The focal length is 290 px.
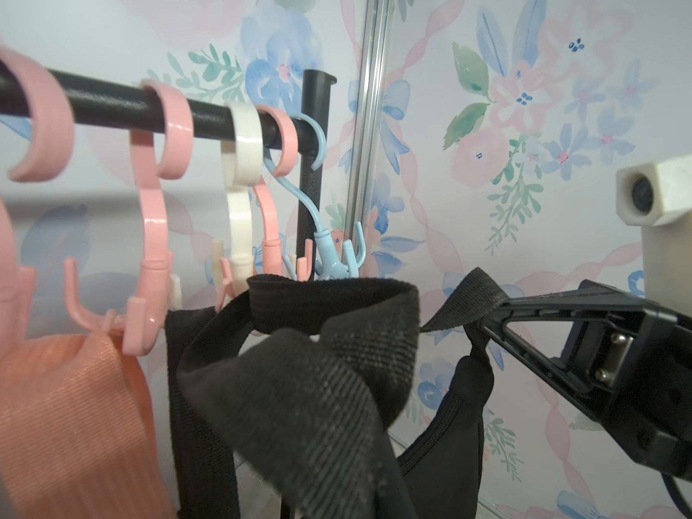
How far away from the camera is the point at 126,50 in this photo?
30.4 cm

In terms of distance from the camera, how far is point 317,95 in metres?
0.196

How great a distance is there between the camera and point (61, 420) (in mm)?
116

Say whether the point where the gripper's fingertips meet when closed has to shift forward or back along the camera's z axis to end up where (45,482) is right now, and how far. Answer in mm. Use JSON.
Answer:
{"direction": "forward", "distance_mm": 18}

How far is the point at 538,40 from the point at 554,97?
7.6cm

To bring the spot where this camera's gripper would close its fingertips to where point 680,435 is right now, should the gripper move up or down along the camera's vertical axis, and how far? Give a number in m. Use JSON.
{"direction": "down", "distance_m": 0.022}

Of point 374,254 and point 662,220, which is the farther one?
point 374,254

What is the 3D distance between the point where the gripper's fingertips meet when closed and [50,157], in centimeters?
12.9

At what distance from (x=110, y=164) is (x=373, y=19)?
46.0 cm

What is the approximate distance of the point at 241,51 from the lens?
1.260 feet

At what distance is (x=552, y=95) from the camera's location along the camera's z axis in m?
0.388

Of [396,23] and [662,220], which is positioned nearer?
[662,220]

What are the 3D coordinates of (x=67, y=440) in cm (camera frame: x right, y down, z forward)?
(-10.5, 6.4, 11.7)

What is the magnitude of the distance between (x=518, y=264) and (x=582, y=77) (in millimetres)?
254

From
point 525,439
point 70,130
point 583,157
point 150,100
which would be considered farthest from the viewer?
point 525,439

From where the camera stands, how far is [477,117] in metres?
0.458

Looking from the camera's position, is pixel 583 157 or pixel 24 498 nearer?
pixel 24 498

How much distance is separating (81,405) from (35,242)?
0.262 m

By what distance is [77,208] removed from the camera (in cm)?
30.9

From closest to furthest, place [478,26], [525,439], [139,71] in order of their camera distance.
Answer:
[139,71] → [478,26] → [525,439]

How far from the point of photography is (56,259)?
1.008 ft

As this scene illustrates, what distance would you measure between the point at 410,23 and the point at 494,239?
377 millimetres

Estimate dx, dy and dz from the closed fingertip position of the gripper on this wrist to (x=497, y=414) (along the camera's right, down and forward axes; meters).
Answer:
(0.288, 0.231, 0.443)

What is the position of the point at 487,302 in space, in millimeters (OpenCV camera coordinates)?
(89, 25, 175)

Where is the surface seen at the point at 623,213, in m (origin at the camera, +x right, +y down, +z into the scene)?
(0.163, -0.025, 0.159)

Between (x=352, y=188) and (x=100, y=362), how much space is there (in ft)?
1.740

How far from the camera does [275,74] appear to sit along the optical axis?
0.428 meters
